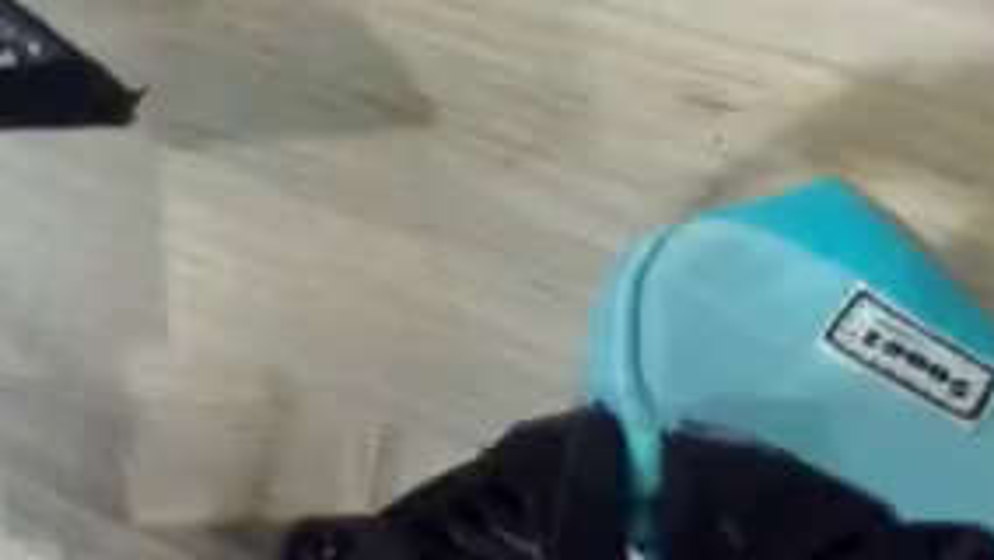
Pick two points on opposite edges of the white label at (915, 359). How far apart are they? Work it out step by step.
Real span ≈ 3.1 cm
Endpoints: (839, 314), (989, 403)
Span in pixels = √((989 − 839)² + (403 − 314)²) = 174 px
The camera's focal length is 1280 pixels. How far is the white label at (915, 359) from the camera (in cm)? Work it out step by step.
Distance from the camera = focal length × real span / span in pixels = 1280 × 3.1 / 174 = 22.8 cm
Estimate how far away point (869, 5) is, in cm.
28.5
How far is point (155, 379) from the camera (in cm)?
33.4
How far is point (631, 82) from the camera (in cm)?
29.9
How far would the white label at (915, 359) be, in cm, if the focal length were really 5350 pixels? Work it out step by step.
Distance from the camera = focal length × real span / span in pixels = 5350 × 3.1 / 174 = 95.3 cm
